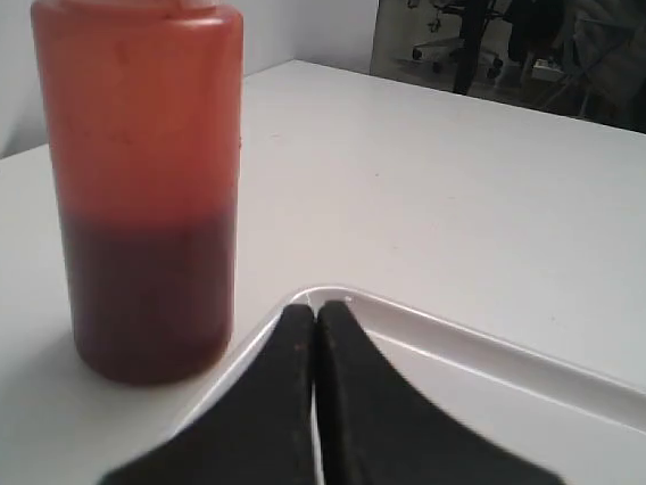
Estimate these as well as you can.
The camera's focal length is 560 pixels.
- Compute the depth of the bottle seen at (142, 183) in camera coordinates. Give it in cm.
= 20.0
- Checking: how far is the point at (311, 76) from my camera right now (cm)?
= 70.5
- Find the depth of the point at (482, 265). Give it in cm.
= 35.6
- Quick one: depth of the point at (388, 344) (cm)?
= 28.1
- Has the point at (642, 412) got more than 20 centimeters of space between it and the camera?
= Yes
